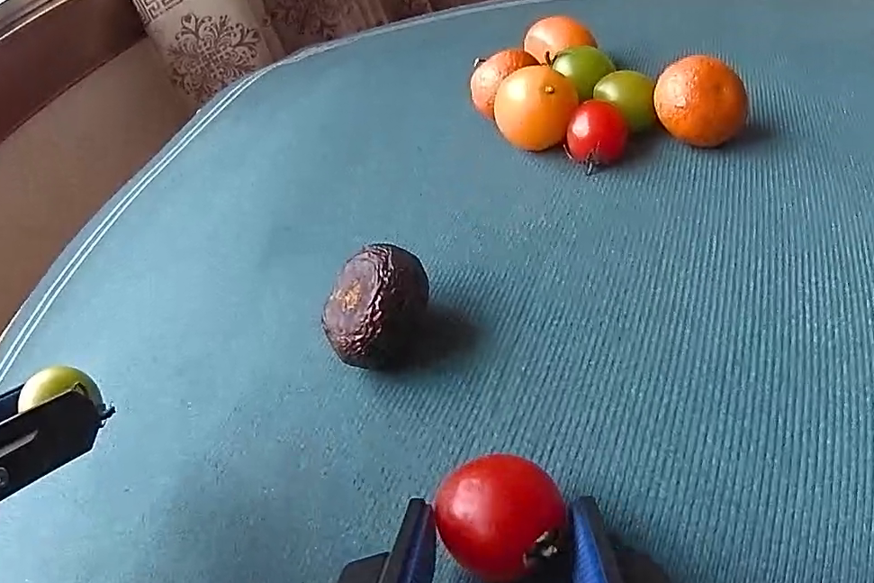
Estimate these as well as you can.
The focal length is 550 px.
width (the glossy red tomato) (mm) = 27
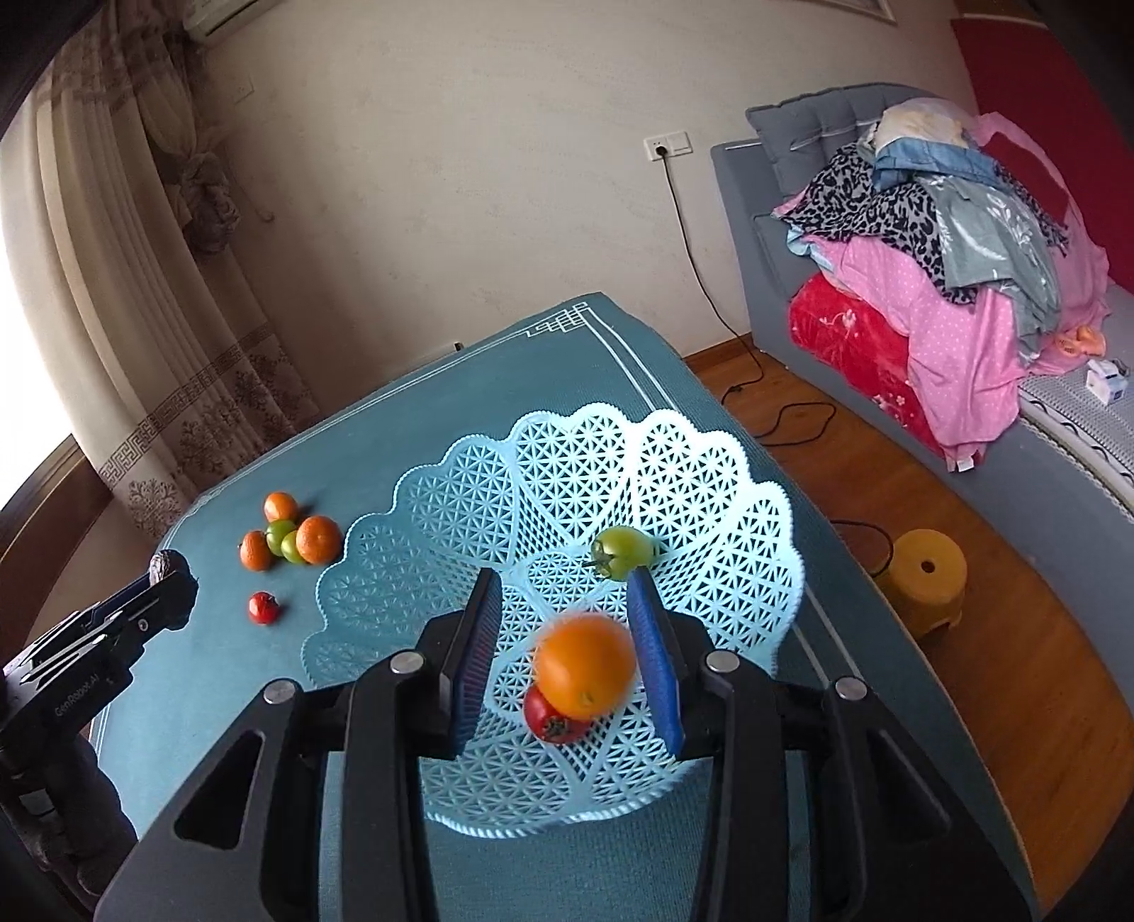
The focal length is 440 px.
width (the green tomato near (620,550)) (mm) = 31
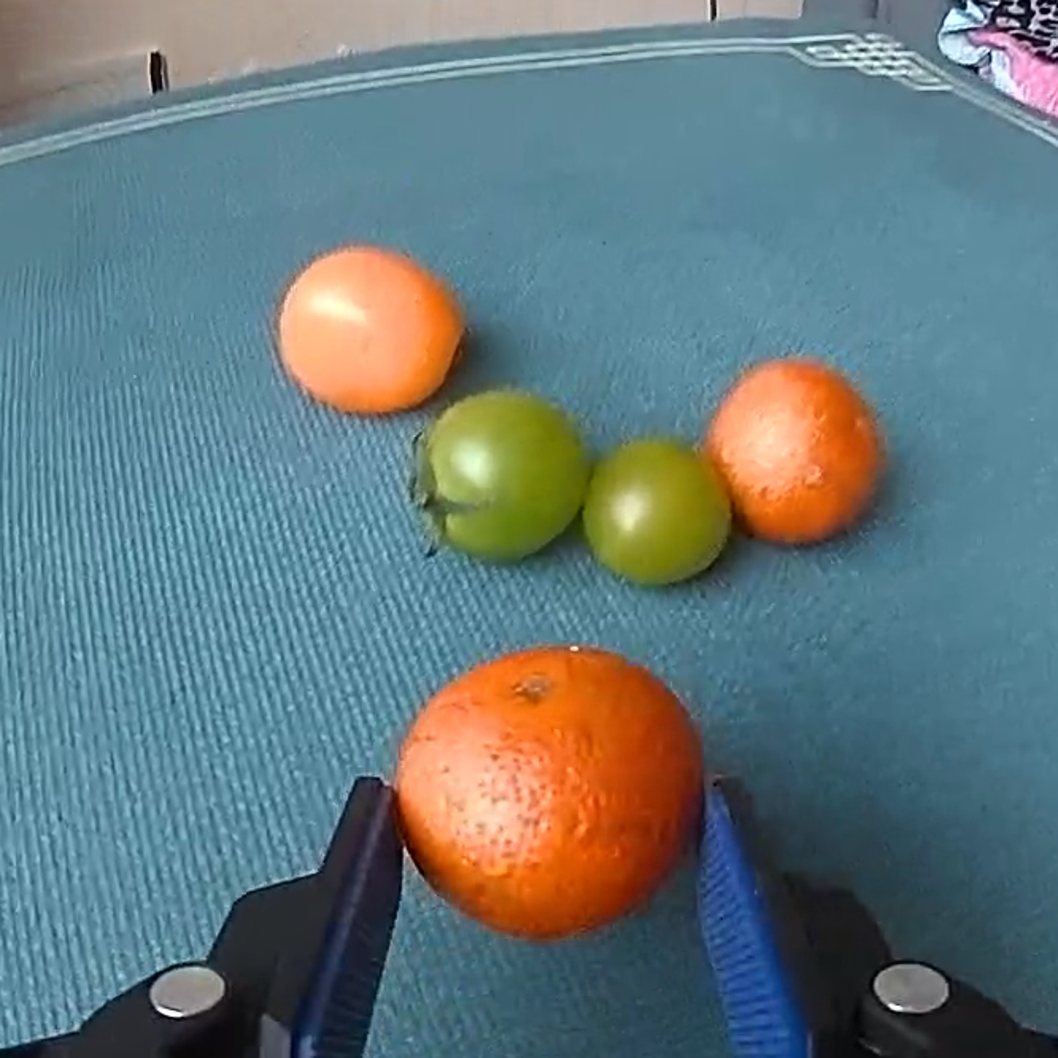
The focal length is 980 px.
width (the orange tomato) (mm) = 42
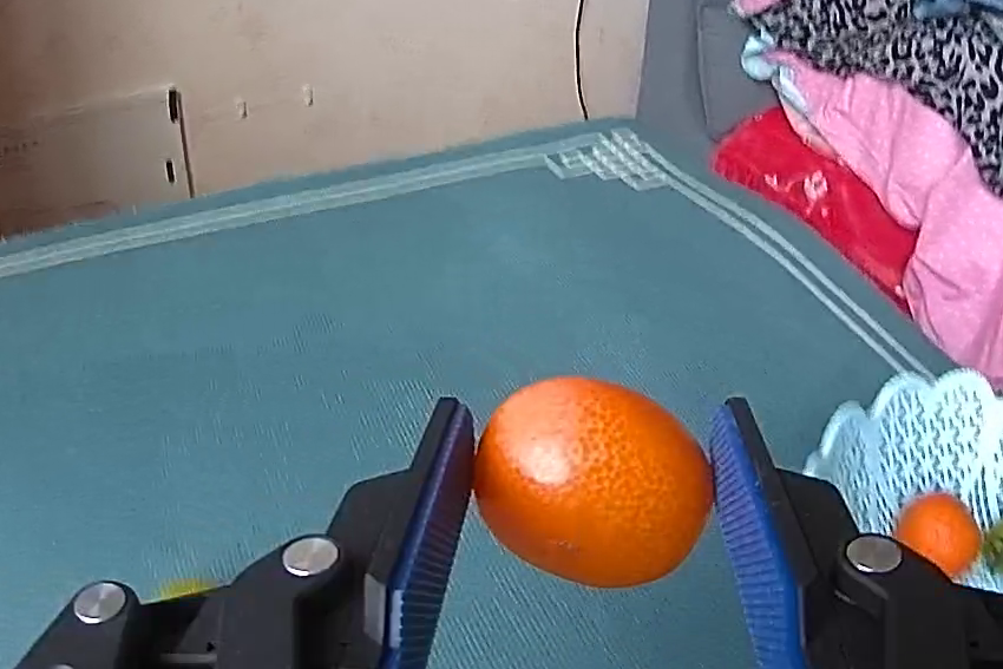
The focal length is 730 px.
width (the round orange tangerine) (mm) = 41
